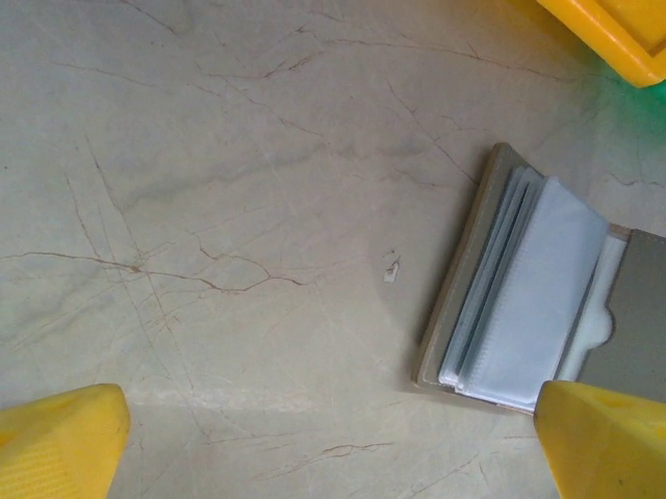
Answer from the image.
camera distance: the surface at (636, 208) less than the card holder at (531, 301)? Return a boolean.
False
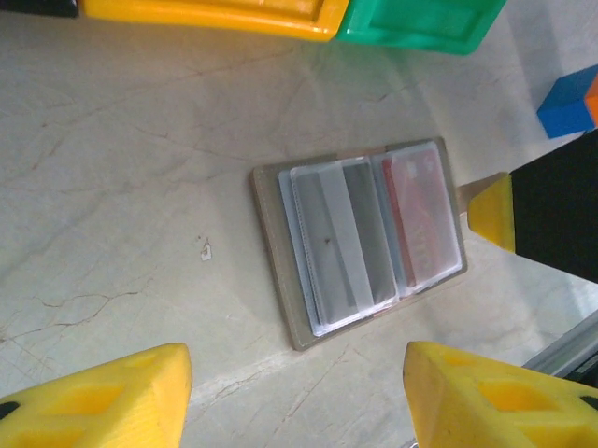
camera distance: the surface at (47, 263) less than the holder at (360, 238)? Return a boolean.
True
